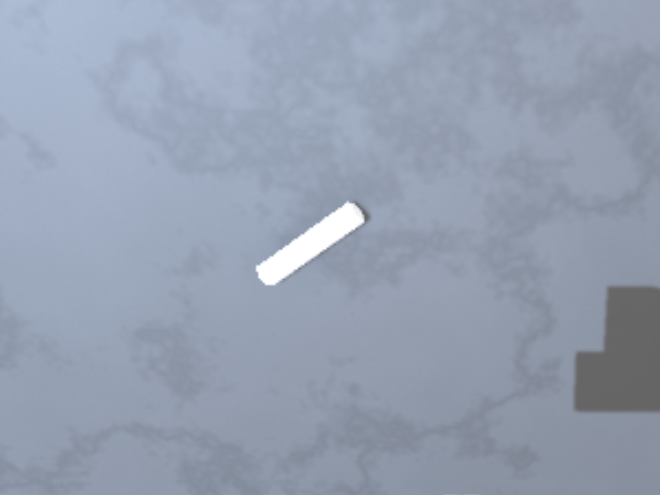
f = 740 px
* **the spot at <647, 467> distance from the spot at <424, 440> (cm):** 7.4
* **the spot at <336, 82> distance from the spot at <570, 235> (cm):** 7.1
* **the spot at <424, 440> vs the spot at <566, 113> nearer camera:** spot at <566, 113>
